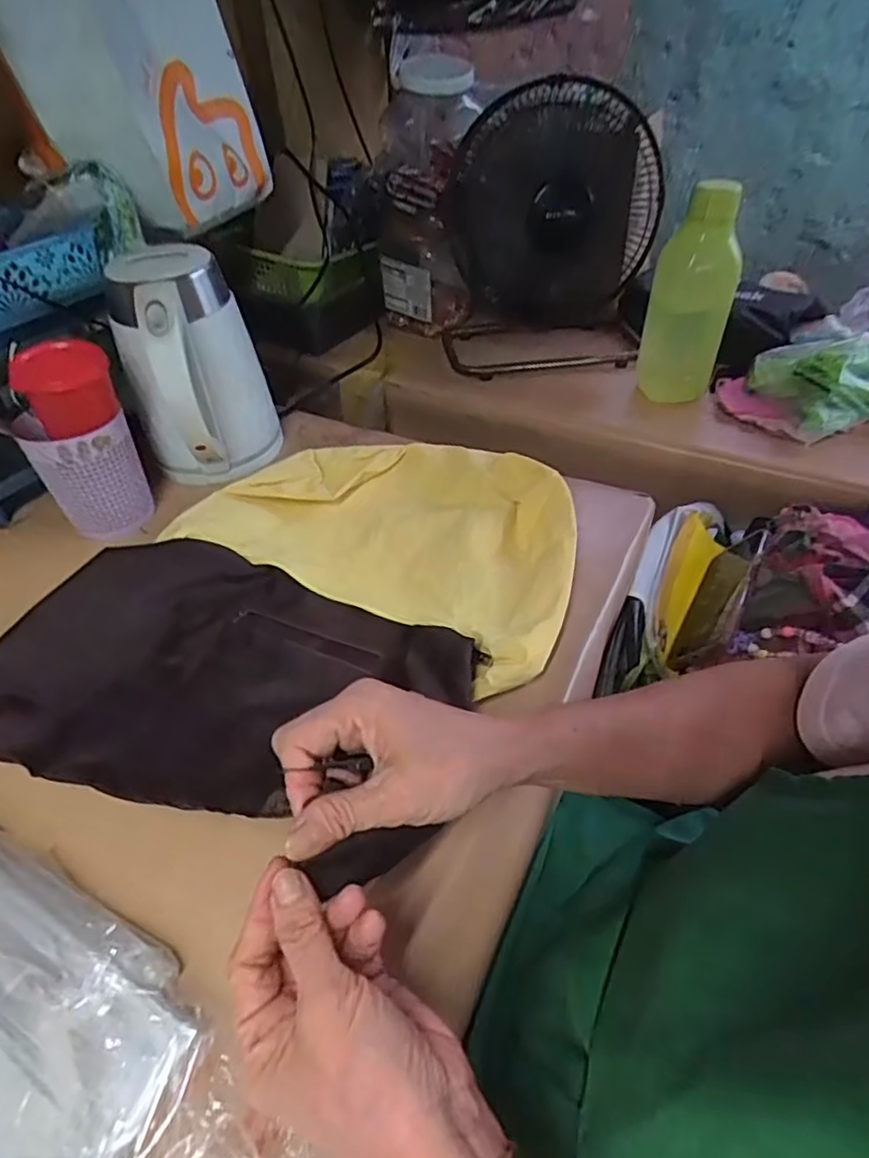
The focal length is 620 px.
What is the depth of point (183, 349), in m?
0.57
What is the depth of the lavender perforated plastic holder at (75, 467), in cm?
61.3
